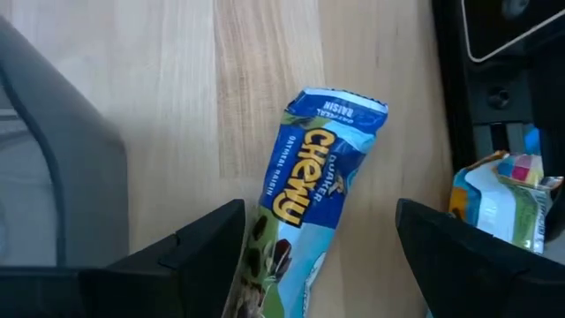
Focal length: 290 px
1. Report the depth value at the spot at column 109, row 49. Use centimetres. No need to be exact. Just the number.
13
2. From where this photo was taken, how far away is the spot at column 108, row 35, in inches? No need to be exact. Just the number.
5
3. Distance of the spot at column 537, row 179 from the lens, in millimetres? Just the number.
95
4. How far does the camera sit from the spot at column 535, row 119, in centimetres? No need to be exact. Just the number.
10
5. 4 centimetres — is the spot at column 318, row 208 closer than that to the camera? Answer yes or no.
no
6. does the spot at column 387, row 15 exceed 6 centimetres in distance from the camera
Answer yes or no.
yes
